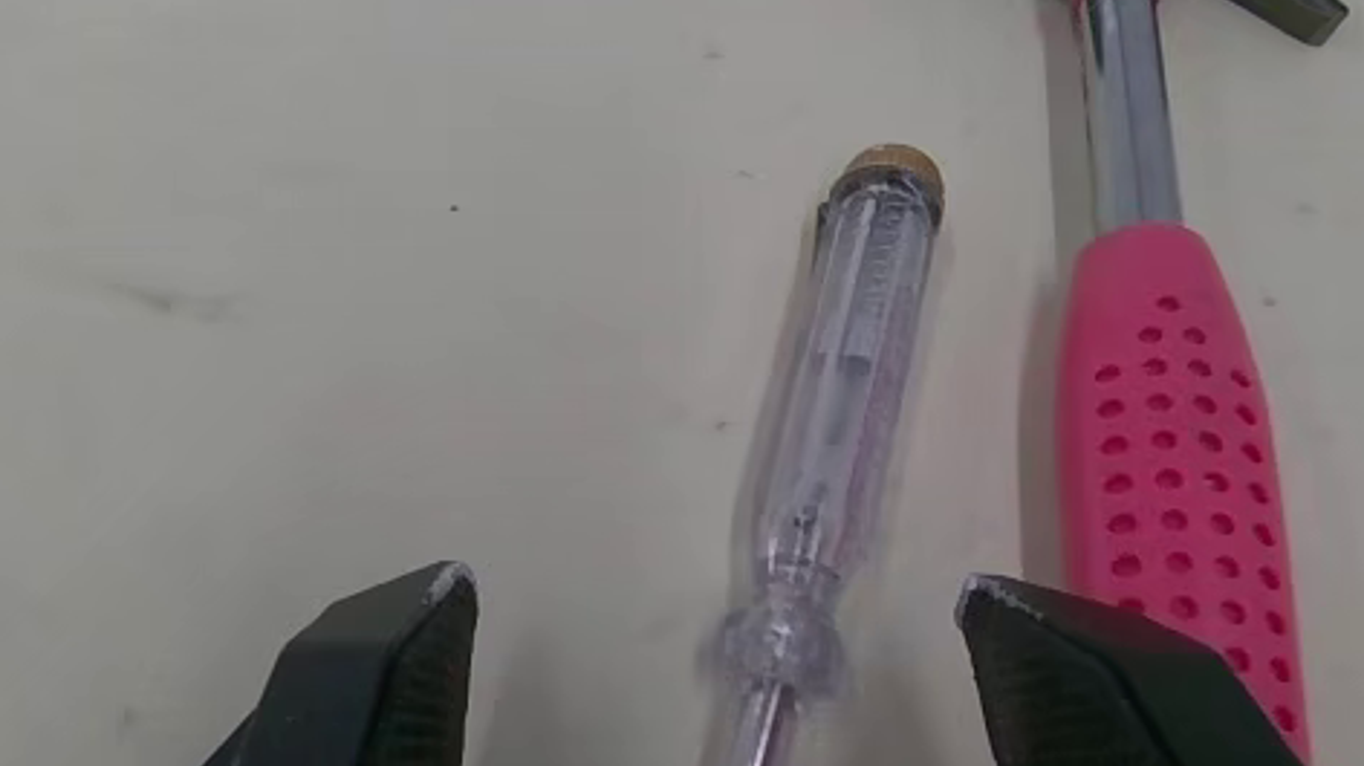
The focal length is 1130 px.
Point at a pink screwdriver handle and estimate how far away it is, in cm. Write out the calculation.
Pixel: (1168, 487)
Edge pixels: (1061, 510), (1279, 487)
Apparent size = √((1279 - 1061)² + (510 - 487)²) = 219 px
True size ≈ 2.0 cm
Distance from the camera = focal length · true size / apparent size = 1130 · 2.0 / 219 = 10.3 cm
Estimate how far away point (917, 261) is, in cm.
12.9
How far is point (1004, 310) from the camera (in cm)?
13.3
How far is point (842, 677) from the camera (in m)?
0.11
